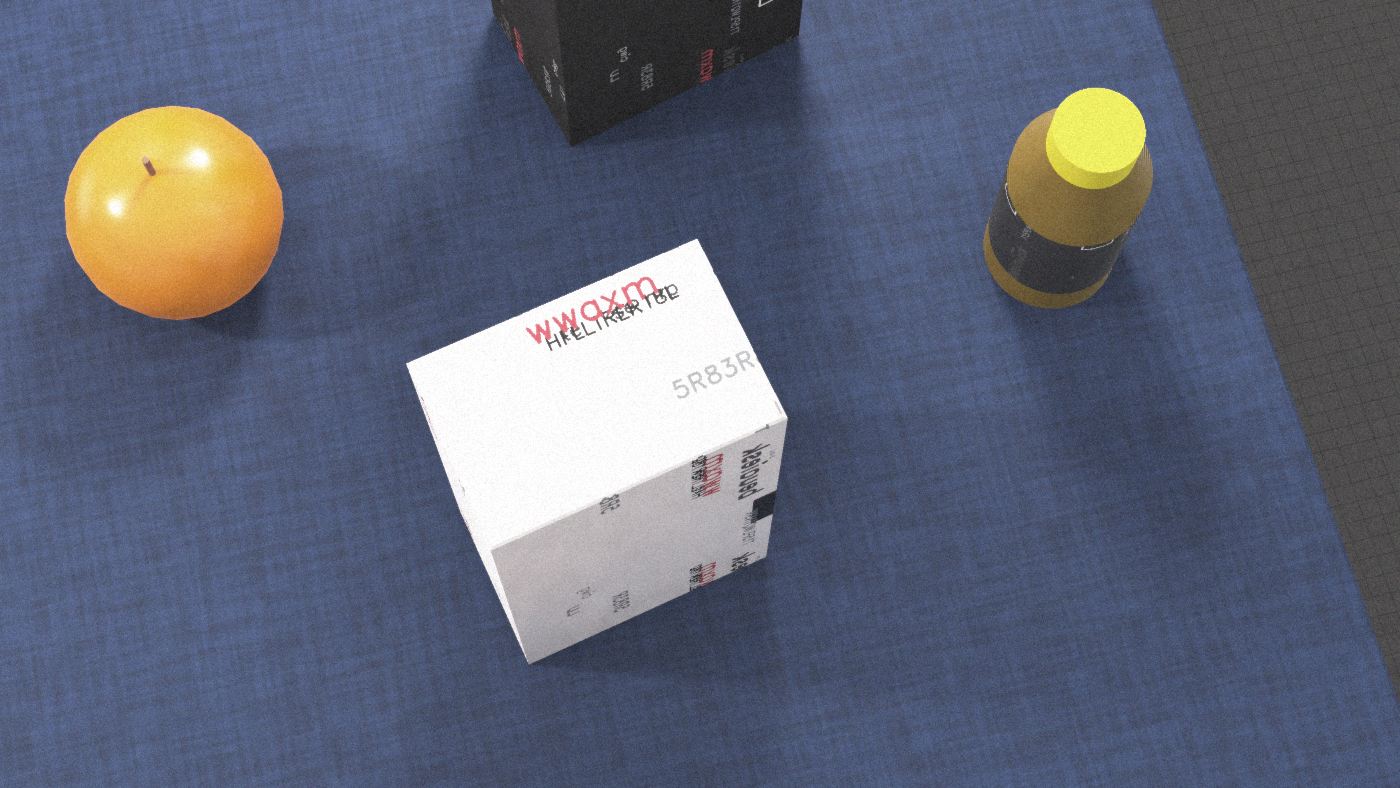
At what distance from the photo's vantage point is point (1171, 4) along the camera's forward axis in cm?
169.0

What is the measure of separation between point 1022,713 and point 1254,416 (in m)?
0.138

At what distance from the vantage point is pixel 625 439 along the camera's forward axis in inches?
23.47

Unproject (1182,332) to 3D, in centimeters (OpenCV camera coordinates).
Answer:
(17.4, -2.2, 77.8)

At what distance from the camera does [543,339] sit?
23.83 inches

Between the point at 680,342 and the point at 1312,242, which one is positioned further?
the point at 1312,242

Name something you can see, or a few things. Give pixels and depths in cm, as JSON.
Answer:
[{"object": "box", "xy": [608, 447], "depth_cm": 59.5}]

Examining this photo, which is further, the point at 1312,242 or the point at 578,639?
the point at 1312,242

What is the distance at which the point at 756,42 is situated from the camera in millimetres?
799

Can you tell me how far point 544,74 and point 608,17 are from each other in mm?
61

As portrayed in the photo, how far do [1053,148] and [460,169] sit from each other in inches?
8.90

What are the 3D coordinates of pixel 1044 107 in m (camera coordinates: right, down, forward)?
(0.129, -0.107, 0.805)

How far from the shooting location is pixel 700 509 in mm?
648

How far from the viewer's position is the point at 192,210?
71.9 cm

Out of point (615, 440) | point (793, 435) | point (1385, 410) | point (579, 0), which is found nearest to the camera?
point (615, 440)

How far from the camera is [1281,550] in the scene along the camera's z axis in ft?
2.468

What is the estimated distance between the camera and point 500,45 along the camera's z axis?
0.812m

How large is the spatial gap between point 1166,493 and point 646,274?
242 mm
